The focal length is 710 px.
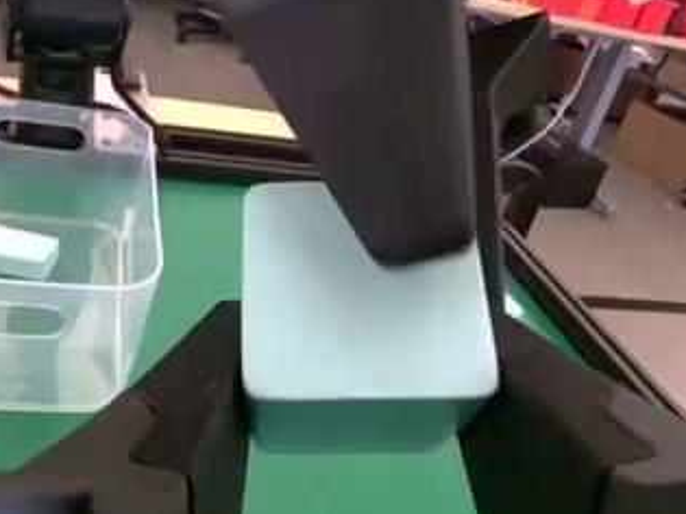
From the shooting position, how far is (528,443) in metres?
0.076

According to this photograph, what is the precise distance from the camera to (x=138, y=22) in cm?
361.3

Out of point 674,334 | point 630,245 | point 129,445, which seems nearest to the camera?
point 129,445

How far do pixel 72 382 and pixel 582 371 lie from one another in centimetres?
28.8

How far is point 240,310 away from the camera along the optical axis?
98 mm

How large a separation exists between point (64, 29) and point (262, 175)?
0.193 meters

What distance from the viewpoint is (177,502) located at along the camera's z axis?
0.060 meters

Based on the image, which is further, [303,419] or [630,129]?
[630,129]

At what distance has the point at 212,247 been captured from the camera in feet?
1.610

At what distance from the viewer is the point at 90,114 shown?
1.427 ft

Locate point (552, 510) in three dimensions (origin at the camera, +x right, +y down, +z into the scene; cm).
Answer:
(2.0, 2.5, 7.2)

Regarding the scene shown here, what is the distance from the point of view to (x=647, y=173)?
11.834ft

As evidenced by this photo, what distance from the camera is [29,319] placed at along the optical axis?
0.300 meters

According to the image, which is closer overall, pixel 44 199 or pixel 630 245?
pixel 44 199

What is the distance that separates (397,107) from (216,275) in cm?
39.5

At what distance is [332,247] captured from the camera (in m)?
0.095

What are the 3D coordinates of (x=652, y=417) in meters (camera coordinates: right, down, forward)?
(0.029, 0.015, 0.071)

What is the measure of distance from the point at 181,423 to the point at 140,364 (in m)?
0.324

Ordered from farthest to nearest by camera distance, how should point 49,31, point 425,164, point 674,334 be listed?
point 674,334, point 49,31, point 425,164

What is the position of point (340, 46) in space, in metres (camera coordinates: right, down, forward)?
(0.000, -0.025, 0.082)

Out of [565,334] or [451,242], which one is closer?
[451,242]

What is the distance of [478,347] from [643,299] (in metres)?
2.656

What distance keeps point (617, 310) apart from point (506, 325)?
2.500m
